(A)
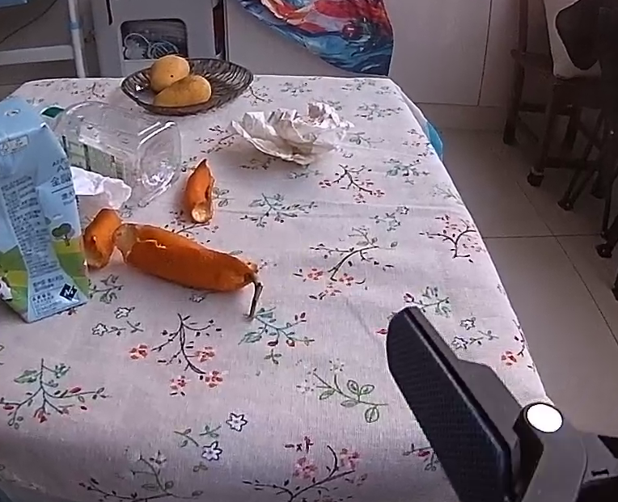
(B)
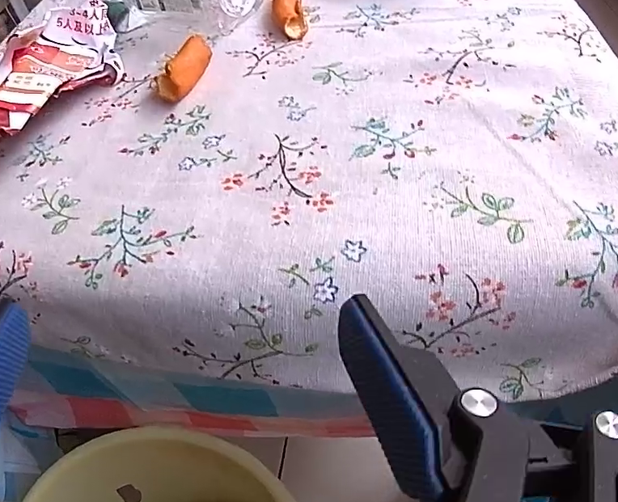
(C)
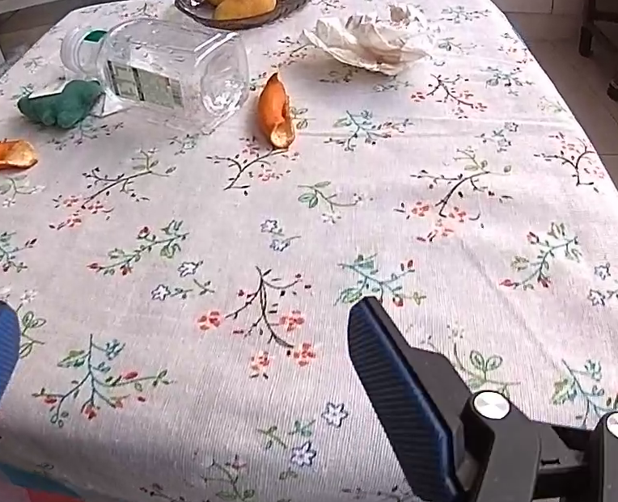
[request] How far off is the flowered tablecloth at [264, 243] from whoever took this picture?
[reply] About 9.5 inches.
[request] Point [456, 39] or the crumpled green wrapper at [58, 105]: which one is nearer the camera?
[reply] The crumpled green wrapper at [58, 105].
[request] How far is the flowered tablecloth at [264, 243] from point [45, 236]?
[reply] About 4.9 inches.
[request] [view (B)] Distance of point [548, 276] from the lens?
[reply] About 6.6 inches.
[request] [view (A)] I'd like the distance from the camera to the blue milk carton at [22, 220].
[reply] About 8.8 inches.
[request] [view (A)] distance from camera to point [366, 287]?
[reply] About 12.0 inches.
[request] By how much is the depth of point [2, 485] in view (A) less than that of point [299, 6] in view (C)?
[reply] 7.5 inches.
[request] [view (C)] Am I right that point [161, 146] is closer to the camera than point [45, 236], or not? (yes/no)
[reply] No.
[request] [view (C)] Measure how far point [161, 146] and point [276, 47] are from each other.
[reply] About 6.1 inches.
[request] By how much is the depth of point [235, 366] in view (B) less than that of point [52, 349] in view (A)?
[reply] 1.4 inches.
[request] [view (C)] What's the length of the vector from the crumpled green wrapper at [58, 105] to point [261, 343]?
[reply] About 9.5 inches.
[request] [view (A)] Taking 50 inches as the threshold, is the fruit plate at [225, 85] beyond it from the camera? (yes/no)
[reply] No.
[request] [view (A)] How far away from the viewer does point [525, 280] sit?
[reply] About 38.9 inches.
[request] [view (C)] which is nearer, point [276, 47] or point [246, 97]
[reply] Point [246, 97].
